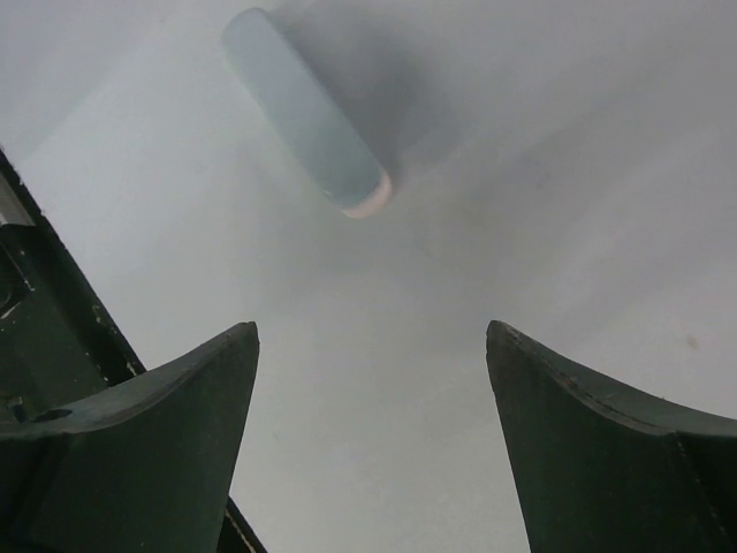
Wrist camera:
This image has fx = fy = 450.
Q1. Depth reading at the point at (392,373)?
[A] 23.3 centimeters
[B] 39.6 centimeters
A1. A

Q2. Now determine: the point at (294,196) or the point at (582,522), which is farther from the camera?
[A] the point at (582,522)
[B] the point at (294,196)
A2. B

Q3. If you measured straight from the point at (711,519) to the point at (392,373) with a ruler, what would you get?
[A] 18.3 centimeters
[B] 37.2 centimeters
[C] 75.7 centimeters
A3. A

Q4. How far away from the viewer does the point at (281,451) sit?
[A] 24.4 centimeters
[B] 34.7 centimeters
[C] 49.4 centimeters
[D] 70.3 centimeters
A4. A

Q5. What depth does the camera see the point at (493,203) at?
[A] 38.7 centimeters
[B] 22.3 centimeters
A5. B

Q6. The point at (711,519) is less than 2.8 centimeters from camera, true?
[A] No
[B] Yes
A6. A

